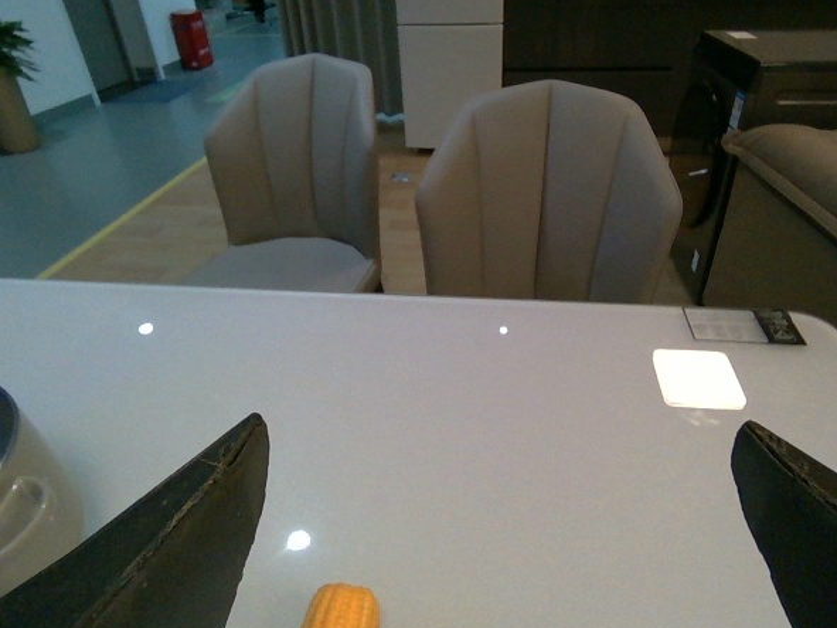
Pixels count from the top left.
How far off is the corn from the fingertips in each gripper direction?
Travel 8.3 cm left, 29.1 cm down and 14.3 cm forward.
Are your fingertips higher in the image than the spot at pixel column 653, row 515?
Yes.
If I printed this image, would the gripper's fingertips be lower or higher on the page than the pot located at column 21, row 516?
The gripper's fingertips are higher in the image.
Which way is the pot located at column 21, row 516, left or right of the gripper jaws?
It's left for the pot.
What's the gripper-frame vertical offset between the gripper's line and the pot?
23.9 cm down in the tool frame.
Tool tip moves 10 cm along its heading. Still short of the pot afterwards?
yes
